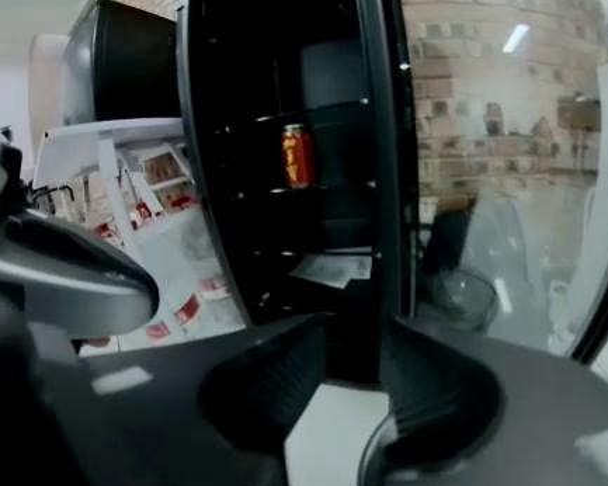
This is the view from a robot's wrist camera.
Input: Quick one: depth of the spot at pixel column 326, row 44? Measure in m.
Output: Around 0.439 metres.
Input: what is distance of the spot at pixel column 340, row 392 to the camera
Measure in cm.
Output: Around 53.0 centimetres.
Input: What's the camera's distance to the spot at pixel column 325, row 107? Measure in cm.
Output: Around 31.6 centimetres.
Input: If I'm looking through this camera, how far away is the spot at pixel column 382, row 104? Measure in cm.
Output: Around 16.8 centimetres.
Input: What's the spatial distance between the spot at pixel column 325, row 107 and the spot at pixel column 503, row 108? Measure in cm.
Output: Around 56.1 centimetres.
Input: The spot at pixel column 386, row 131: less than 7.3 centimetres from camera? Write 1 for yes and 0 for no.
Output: 0
